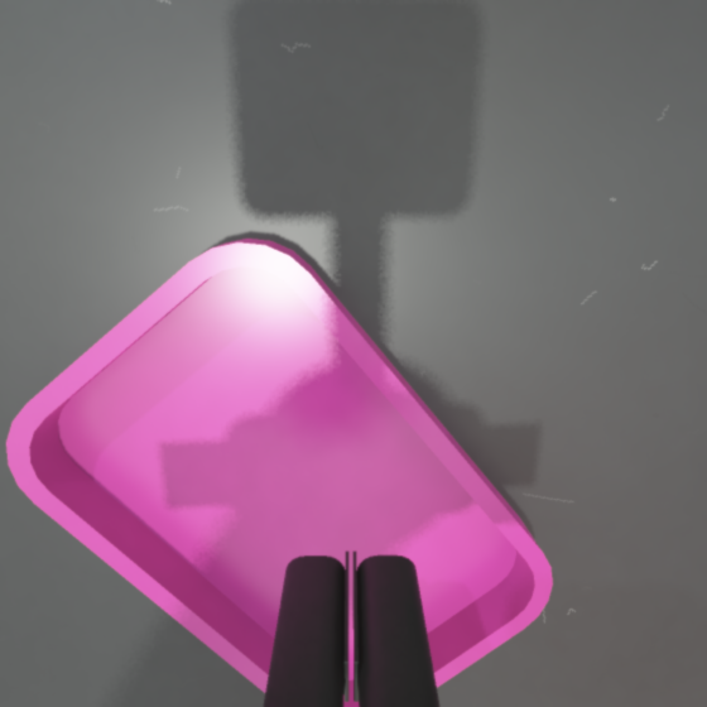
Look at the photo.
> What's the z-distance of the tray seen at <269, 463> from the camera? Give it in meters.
0.147
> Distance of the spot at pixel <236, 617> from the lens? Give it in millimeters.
157
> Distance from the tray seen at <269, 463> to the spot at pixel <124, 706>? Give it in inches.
4.3
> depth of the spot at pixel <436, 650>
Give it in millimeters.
162
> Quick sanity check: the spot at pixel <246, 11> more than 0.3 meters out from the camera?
No.
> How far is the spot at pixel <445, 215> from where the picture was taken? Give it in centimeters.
13.4
